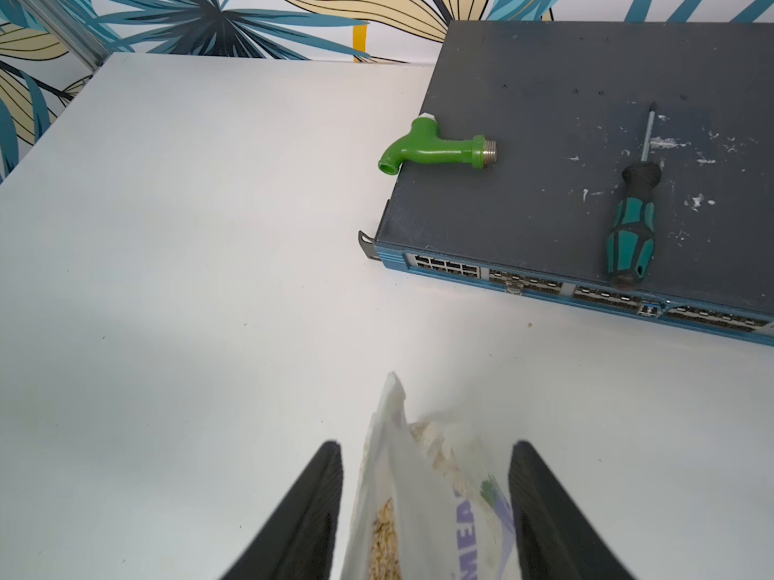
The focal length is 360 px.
- the green-handled screwdriver located at (633, 217) lateral side: Right.
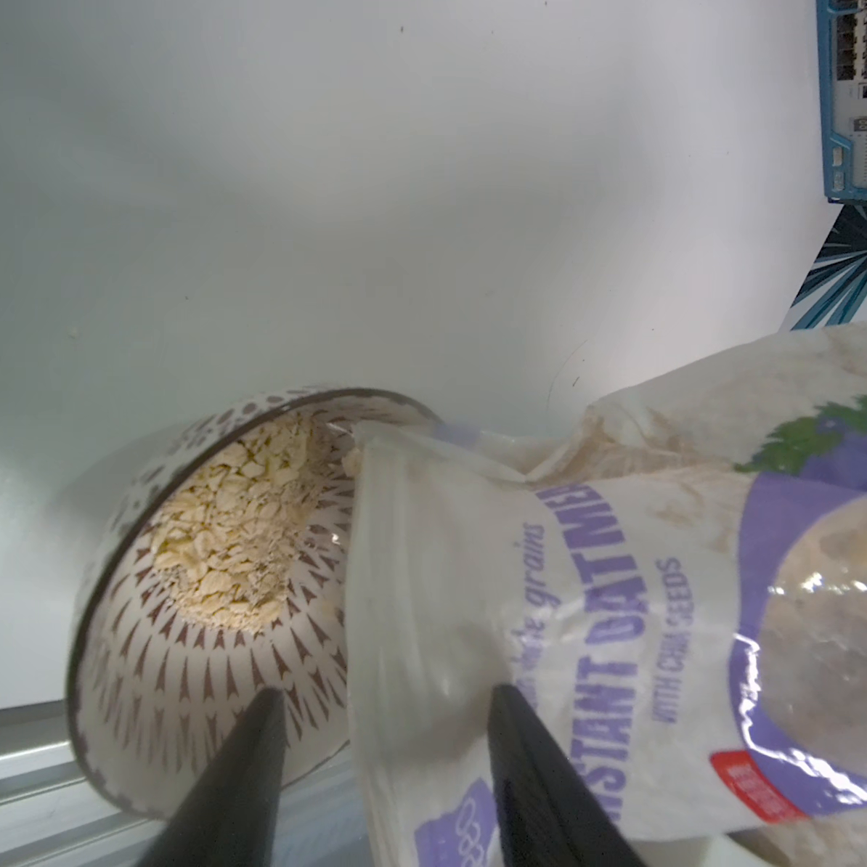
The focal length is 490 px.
- the bowl located at (216, 675) lateral side: Left.
